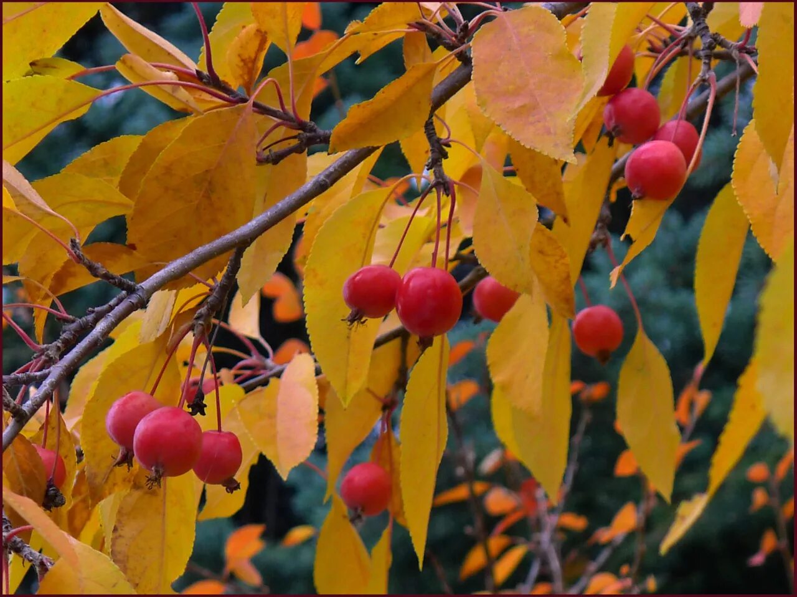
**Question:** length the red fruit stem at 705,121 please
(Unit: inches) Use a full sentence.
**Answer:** A ruler laid along the red fruit stem at 705,121 would read about 1.1 inches.

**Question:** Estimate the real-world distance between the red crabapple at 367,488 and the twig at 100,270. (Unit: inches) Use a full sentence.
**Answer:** Measured point to point, the red crabapple at 367,488 and the twig at 100,270 are 5.4 inches apart.

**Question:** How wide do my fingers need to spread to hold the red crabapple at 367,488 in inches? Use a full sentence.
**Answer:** The width of the red crabapple at 367,488 is 0.6 inches.

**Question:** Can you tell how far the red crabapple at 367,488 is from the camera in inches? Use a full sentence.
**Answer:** The depth of the red crabapple at 367,488 is 15.1 inches.

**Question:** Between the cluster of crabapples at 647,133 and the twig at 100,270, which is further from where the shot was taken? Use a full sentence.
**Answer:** Of the twig at 100,270 and the cluster of crabapples at 647,133, the one with the larger depth is the cluster of crabapples.

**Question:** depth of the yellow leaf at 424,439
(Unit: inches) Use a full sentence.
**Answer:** Relative to the camera, the yellow leaf at 424,439 sits at a depth of 12.5 inches.

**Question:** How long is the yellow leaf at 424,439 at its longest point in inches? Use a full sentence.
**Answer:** Tip to tip, the yellow leaf at 424,439 measures about 2.4 inches.

